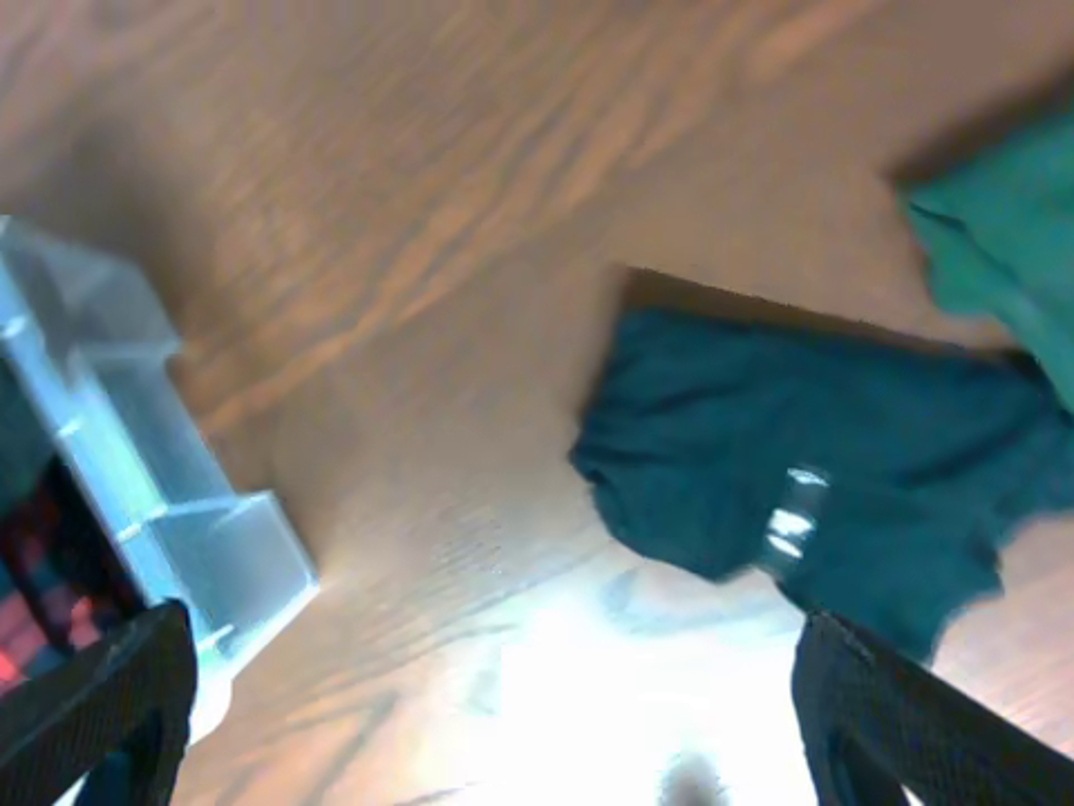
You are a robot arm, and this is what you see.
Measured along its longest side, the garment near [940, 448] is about 20.5 cm.
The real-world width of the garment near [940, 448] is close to 12.9 cm.
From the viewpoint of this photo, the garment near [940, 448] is 33.2 cm away.
